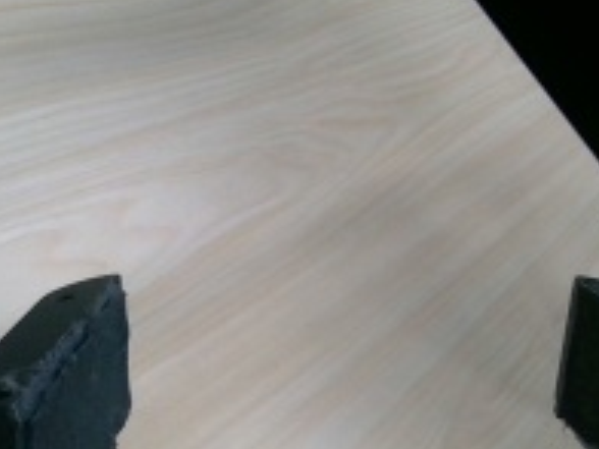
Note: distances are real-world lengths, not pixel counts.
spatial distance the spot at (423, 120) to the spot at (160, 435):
0.30 m
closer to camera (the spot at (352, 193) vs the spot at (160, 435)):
The spot at (160, 435)
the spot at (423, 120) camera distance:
0.47 m
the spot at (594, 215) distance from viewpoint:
0.53 m
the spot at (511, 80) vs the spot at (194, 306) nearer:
The spot at (194, 306)
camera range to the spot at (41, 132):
0.30 m
